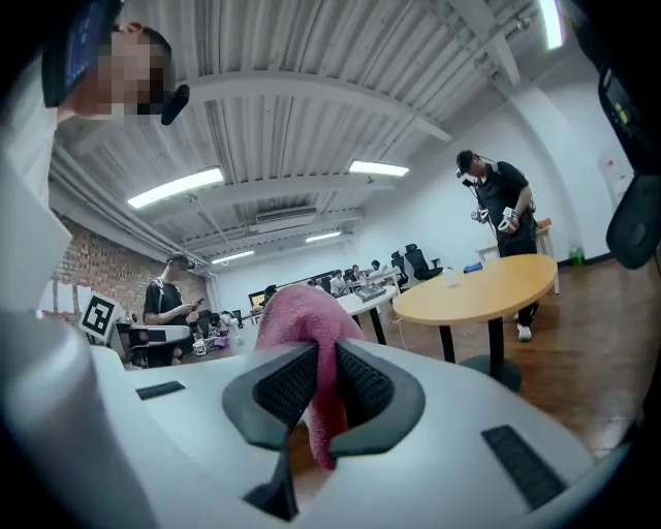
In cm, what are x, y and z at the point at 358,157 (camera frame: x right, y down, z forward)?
(57.6, -199.4, 263.5)

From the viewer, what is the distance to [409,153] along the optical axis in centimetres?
276.6

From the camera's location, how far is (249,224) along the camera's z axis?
11.880 feet

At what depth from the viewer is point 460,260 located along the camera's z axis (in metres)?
2.662

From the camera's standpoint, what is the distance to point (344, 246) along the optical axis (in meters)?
5.509

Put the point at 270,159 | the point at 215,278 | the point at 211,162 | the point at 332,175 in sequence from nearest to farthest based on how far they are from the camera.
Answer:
the point at 211,162
the point at 270,159
the point at 332,175
the point at 215,278

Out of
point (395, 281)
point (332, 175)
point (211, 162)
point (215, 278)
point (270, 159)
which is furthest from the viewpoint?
point (215, 278)

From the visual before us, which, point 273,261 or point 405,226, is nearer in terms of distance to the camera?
point 405,226

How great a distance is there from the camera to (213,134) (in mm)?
1302

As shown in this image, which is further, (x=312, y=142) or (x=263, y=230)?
(x=263, y=230)

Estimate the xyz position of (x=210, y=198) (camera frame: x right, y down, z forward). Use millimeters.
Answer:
(-1951, -1030, 2097)

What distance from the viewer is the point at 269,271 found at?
15.180ft

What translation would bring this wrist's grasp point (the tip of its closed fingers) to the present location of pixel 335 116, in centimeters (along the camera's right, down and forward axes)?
(9.2, -201.4, 154.1)

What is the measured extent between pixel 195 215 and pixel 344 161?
3156 millimetres

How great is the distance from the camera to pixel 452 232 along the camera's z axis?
2666mm

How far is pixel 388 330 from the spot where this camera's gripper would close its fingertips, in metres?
2.521

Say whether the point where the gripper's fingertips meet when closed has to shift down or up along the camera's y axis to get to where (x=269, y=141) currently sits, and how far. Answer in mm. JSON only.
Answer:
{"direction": "up", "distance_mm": 1710}

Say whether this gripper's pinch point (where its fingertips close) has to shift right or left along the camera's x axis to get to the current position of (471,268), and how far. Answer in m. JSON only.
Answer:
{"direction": "right", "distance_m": 1.062}

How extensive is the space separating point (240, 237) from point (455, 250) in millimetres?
4965

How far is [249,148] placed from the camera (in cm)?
173.5

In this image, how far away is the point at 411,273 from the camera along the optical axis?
377.9 cm

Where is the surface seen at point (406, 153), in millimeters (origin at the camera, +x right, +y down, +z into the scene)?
(1665, -2322, 2747)

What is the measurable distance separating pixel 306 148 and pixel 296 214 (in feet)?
5.177

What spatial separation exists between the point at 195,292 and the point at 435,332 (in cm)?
553.2

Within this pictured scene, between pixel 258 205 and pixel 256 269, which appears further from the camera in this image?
pixel 256 269

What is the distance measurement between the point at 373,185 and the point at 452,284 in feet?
10.109

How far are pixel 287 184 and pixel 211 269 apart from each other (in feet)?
11.783
